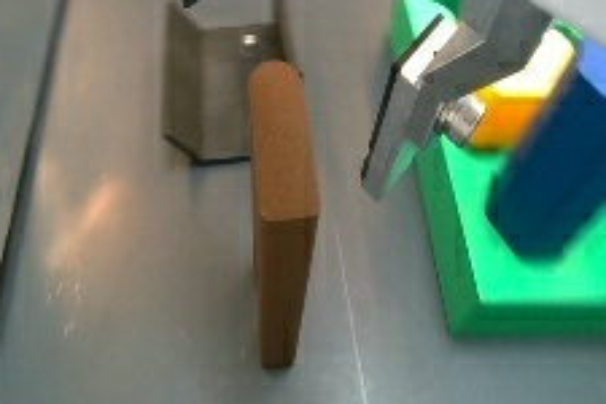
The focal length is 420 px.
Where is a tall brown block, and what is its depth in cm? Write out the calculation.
Position in the image: (284, 173)
Opposite edges: (255, 216), (317, 214)
Span in pixels = √((317 − 255)² + (216 − 214)²) = 62 px
True span ≈ 2.3 cm
Depth = focal length × true span ÷ span in pixels = 420 × 2.3 ÷ 62 = 15.6 cm
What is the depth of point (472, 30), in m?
0.093
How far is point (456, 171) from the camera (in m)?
0.287
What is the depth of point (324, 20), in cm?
43.2
